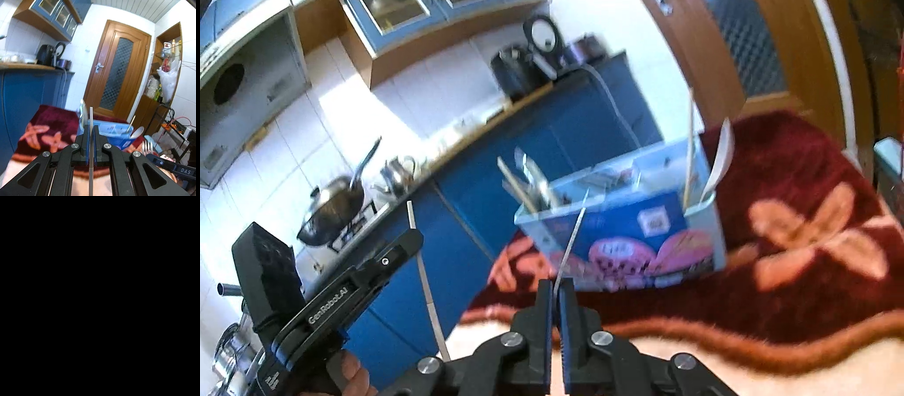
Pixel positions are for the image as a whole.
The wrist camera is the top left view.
Tell me the distance between the camera and the spot at pixel x=51, y=57. (Unit: m) 0.97
Depth estimate for the spot at pixel x=110, y=51, please. (Unit: m) 1.38
How far into the scene is the spot at pixel x=122, y=62, counting from the camera, in m? 1.41
Depth reading at the spot at pixel x=59, y=66, in m? 1.18
What's the distance to the spot at pixel x=65, y=60 from the camera position, in m? 1.24
